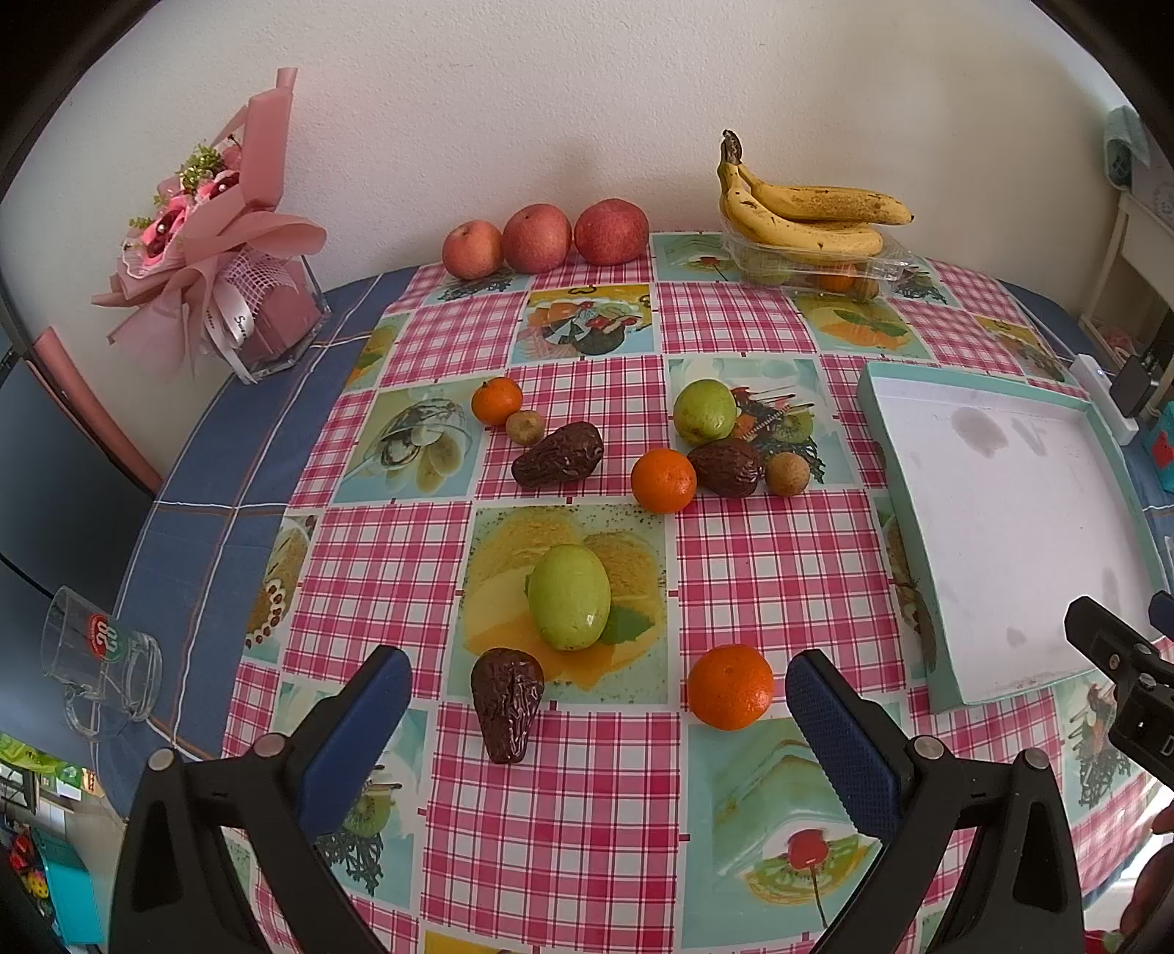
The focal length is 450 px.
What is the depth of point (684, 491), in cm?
23.8
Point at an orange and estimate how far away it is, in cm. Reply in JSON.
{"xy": [731, 680], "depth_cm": 17.5}
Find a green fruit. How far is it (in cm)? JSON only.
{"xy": [569, 591], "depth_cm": 20.4}
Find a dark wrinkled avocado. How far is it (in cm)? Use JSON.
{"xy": [507, 680], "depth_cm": 18.7}
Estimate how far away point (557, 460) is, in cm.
25.3
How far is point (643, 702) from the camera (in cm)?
20.3
